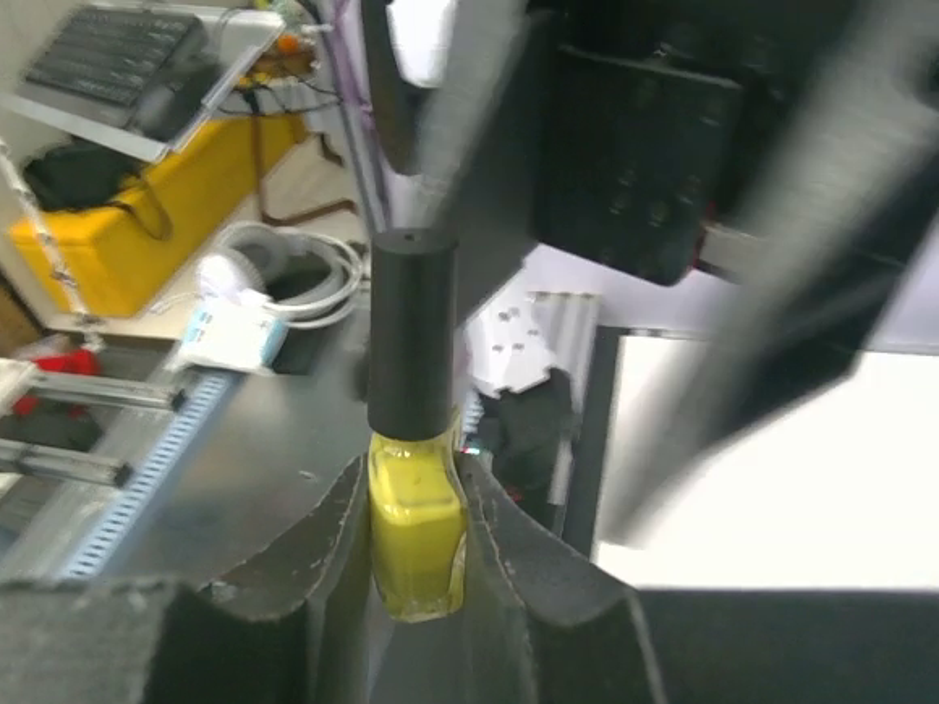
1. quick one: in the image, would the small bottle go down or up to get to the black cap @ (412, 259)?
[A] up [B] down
[A]
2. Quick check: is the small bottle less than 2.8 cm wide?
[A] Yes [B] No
[A]
